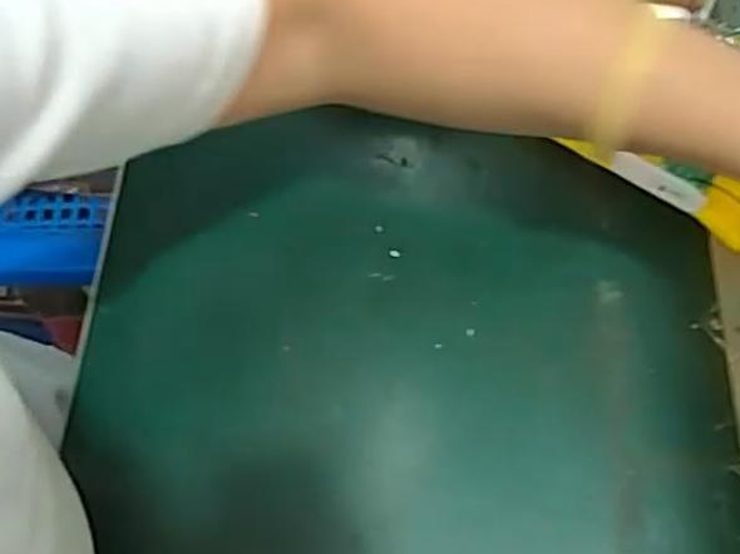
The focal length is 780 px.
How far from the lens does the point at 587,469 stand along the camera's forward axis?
13.00 inches

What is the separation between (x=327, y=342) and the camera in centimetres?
37.1

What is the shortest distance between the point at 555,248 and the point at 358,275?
3.83 inches

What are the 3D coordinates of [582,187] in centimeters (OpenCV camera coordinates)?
(10.8, -4.5, 38.2)

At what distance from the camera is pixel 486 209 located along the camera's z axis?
1.266 ft

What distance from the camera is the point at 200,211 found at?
401mm

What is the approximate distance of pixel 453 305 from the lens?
37.1cm

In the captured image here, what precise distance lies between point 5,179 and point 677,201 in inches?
10.93

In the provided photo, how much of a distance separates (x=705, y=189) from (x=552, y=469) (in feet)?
0.486

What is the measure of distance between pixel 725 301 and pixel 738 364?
3.1 centimetres

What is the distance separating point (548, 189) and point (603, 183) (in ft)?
0.092

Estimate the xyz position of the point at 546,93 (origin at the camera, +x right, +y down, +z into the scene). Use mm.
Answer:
(64, -66, 274)

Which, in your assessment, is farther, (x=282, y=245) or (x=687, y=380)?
(x=282, y=245)

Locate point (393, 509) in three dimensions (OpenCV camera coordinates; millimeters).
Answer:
(11, 98, 333)

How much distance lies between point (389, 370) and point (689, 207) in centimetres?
16.1

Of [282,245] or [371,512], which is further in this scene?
[282,245]

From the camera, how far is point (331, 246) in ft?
1.280

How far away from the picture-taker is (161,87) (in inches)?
9.87

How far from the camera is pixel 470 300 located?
1.216ft

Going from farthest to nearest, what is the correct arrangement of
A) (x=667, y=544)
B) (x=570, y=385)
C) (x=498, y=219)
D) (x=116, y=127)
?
1. (x=498, y=219)
2. (x=570, y=385)
3. (x=667, y=544)
4. (x=116, y=127)

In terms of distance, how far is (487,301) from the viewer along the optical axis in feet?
1.211

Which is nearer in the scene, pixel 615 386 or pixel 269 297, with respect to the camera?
pixel 615 386

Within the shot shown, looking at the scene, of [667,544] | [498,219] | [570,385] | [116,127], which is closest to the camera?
[116,127]
